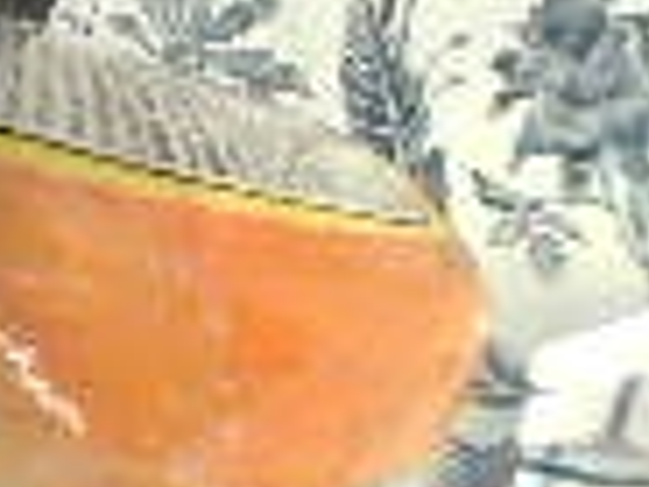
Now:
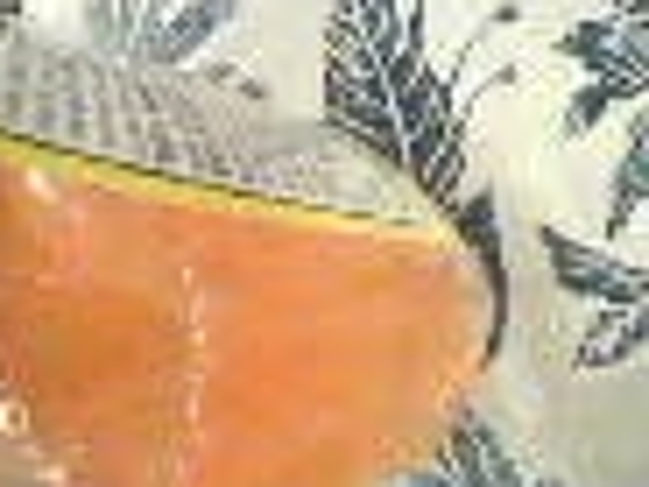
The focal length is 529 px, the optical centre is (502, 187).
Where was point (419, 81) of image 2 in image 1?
[404, 76]
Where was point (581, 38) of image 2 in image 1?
[502, 61]
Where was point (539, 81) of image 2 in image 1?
[476, 84]
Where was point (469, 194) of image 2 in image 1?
[430, 145]
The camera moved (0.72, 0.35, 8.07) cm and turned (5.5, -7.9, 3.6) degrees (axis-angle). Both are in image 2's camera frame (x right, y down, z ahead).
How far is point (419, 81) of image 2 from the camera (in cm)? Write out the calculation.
Same point in image 1: (404, 76)
Lens distortion: small
Corrected for the turn = (404, 76) rotated by (-5.5, 7.9, -3.6) degrees = (474, 133)
Disparity in x = 474 - 419 = 55 px
Pixels from centre = 474 - 502 = -28 px
Depth = (focal length · move right - pixels from centre · move ahead) / disparity = (529 · 0.72 - (-28) · 8.07) / 55 = (380.88 - (-225.96)) / 55 = 606.84 / 55 = 11.0 cm
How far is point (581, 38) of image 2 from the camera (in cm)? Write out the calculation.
Same point in image 1: (502, 61)
Lens distortion: small
Corrected for the turn = (502, 61) rotated by (-5.5, 7.9, -3.6) degrees = (568, 111)
Disparity in y = 111 - 38 = 73 px
Pixels from centre = 111 - 187 = -76 px
Depth = (focal length · move down - pixels from centre · move ahead) / disparity = (529 · 0.35 - (-76) · 8.07) / 73 = (185.15 - (-613.32)) / 73 = 798.47 / 73 = 10.9 cm
